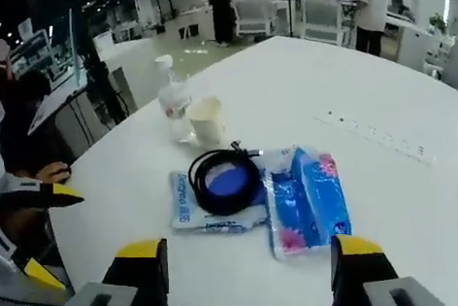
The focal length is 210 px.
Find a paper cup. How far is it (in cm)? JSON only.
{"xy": [204, 115], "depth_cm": 32.5}
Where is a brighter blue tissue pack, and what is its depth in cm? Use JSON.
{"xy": [308, 212], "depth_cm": 22.4}
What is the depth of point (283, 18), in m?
2.998
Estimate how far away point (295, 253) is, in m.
0.230
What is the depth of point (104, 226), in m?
0.276
